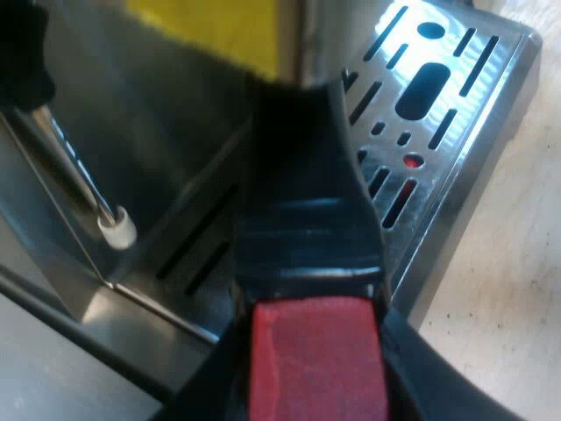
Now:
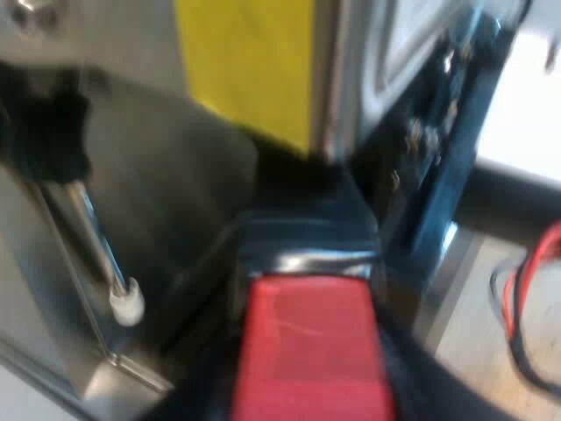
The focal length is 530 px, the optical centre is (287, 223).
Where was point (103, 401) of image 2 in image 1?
[104, 323]
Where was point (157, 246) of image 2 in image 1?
[145, 166]
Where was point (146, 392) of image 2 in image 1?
[147, 315]
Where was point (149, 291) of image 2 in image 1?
[141, 213]
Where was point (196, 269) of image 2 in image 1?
[191, 187]
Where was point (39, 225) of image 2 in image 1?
[9, 153]
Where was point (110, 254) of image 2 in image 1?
[90, 183]
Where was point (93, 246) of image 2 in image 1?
[71, 171]
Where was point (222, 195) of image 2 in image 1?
[213, 106]
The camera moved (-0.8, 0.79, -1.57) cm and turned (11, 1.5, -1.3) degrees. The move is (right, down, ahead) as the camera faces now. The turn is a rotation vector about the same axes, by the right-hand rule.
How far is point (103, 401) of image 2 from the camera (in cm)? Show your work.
In image 1: (104, 323)
Lens distortion: small
Without the rotation = (104, 323) rotated by (-11, -1.5, 1.3) degrees = (74, 431)
Disparity in y = 431 − 401 = 30 px
Pixels from centre = 431 − 223 = 208 px
Depth = (focal length × move down − pixels from centre × move ahead) / disparity = (530 × 0.79 − 208 × (-1.57)) / 30 = (418.7 − (-326.56)) / 30 = 745.26 / 30 = 24.8 cm
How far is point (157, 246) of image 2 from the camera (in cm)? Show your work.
In image 1: (145, 166)
Lens distortion: small
Without the rotation = (145, 166) rotated by (-11, -1.5, 1.3) degrees = (131, 265)
Disparity in x = 131 − 157 = -26 px
Pixels from centre = 131 − 287 = -156 px
Depth = (focal length × move right − pixels from centre × move ahead) / disparity = (530 × (-0.8) − (-156) × (-1.57)) / (-26) = (-424 − 244.92) / (-26) = -668.92 / (-26) = 25.7 cm
